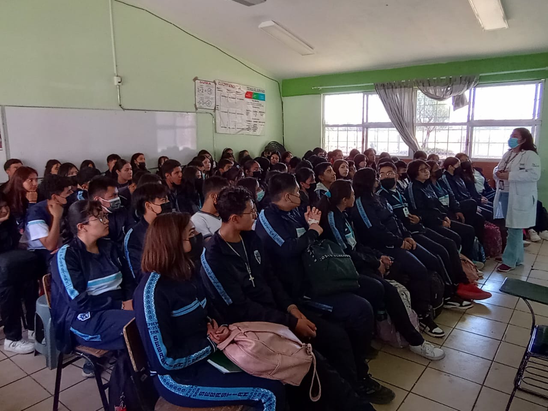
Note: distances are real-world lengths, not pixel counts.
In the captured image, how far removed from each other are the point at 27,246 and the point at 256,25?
441cm

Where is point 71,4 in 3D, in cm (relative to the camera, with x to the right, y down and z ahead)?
(-248, -246, 473)

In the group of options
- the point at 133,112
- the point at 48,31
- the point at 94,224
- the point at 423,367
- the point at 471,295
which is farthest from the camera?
the point at 133,112

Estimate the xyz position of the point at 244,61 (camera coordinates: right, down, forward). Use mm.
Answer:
(-552, -2705, 7266)

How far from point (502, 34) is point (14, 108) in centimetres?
612

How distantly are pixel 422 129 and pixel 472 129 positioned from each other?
82cm

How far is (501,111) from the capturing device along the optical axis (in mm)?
6223

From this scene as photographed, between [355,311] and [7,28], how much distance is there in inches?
184

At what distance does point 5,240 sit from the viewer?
262cm

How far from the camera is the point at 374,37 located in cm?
562

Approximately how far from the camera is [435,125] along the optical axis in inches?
269

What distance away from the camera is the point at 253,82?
7.54 m

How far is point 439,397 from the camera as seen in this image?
83.0 inches

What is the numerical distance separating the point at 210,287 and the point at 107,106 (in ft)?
14.0

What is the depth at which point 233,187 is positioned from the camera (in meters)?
2.02

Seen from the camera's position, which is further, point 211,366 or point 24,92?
point 24,92

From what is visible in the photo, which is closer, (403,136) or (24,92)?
(24,92)

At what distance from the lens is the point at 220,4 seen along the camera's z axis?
16.6 feet

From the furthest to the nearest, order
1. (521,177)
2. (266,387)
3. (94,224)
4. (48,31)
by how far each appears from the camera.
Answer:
1. (48,31)
2. (521,177)
3. (94,224)
4. (266,387)

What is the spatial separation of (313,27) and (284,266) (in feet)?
14.2

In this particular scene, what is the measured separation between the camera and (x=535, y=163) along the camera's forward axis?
12.4 ft

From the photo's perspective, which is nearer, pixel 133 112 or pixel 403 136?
pixel 133 112

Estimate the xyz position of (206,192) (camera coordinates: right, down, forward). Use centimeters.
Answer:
(-48, -9, 272)
